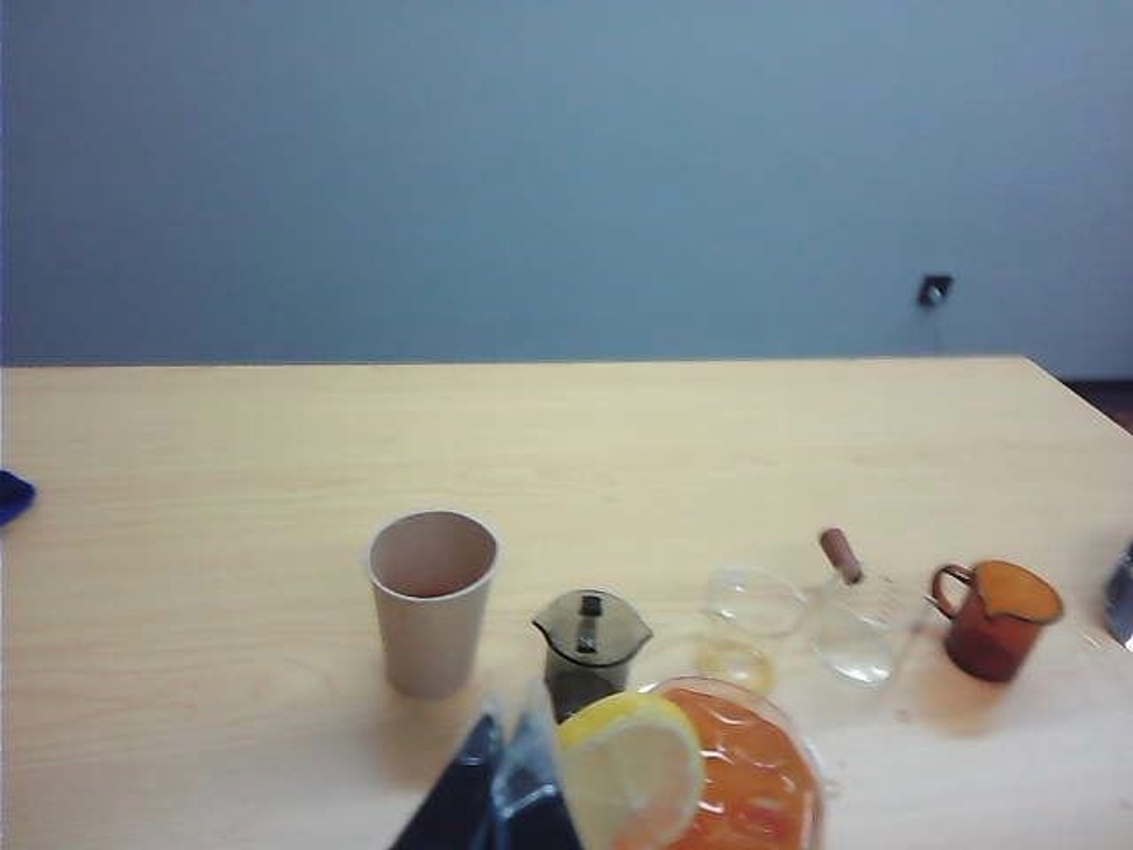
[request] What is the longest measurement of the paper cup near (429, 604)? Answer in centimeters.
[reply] 10.8 centimeters.
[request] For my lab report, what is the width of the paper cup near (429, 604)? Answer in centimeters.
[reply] 6.4 centimeters.
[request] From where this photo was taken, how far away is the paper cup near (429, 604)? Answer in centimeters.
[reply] 42.3 centimeters.
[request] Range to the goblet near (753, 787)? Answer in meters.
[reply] 0.243 meters.
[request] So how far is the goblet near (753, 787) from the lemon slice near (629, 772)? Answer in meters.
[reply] 0.049 meters.
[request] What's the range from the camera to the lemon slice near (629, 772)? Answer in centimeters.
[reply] 21.7 centimeters.
